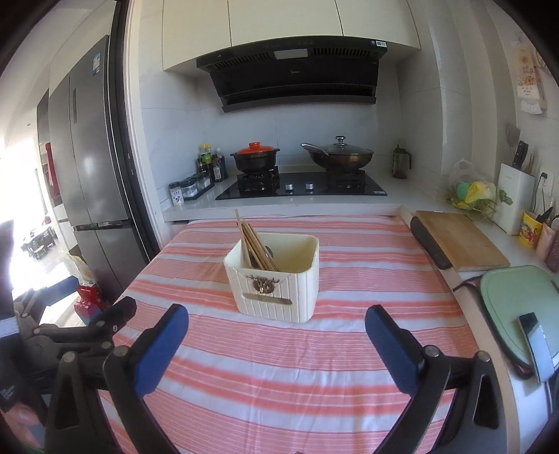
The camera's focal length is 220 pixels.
[request] the red-lidded pot, width
[reply] 20.7 centimetres
[request] Which is the closer of the two, the red-lidded pot or the wooden cutting board?
[reply] The wooden cutting board
[request] Distance from camera: which is greater, the metal spoon or the wok?
[reply] The wok
